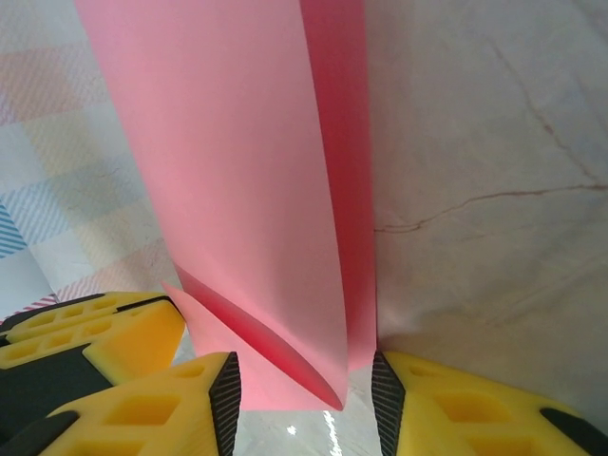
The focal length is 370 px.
The distance from the camera to the spot at pixel <356, 231> is 7.7 cm.
A straight line from the spot at pixel <265, 321> to the spot at pixel <461, 371> would be 5.7 cm long.
The estimated depth of the spot at pixel <237, 239> from the camera is 10.5 cm.
The spot at pixel <265, 321> has a depth from the camera of 11.4 cm.
The vector from the spot at pixel <356, 231> to the spot at pixel <353, 258> has a length of 0.7 cm.
From the lens, the spot at pixel <461, 371> is about 7.6 cm away.
The camera is separated from the spot at pixel <237, 31> by 7.3 cm.
